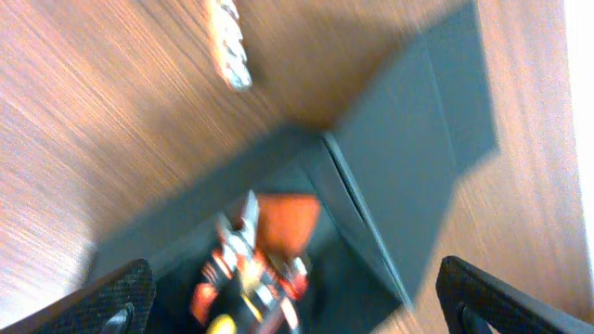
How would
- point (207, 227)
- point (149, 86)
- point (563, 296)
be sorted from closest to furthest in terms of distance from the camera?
point (207, 227), point (149, 86), point (563, 296)

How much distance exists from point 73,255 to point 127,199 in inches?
2.28

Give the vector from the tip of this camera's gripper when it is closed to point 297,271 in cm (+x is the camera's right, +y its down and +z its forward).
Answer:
(0.0, 6.1, 18.0)

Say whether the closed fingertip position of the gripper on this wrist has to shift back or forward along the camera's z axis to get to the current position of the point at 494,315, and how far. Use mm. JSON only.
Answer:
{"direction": "back", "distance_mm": 25}

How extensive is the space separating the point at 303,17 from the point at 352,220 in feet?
0.56

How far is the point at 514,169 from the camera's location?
1.423 feet

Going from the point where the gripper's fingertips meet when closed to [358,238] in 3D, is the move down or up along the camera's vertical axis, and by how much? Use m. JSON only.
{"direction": "down", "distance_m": 0.031}

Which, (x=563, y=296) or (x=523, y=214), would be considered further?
(x=563, y=296)

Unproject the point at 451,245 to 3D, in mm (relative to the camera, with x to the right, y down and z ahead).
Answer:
(216, 109, 422)

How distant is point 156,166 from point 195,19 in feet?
0.37

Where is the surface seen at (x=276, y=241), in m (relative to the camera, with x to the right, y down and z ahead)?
(-0.021, 0.070, 0.286)

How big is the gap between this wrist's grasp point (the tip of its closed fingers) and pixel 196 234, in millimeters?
104

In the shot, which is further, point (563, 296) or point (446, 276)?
point (563, 296)

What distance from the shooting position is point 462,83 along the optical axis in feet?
1.12

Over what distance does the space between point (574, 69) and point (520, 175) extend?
16.3 cm

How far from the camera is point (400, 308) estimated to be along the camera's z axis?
0.937ft

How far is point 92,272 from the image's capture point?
0.649 feet

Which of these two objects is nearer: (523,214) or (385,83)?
(385,83)

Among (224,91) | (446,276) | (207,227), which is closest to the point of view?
(446,276)

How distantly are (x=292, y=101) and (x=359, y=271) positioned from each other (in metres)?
0.20

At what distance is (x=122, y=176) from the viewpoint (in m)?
0.23

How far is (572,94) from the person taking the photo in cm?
43.9

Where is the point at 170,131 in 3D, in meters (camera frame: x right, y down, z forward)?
(-0.098, -0.028, 0.230)

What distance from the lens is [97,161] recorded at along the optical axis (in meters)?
0.22

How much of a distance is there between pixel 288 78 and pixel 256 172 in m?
0.10

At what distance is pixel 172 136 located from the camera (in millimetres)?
232

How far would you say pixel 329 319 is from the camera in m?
0.31
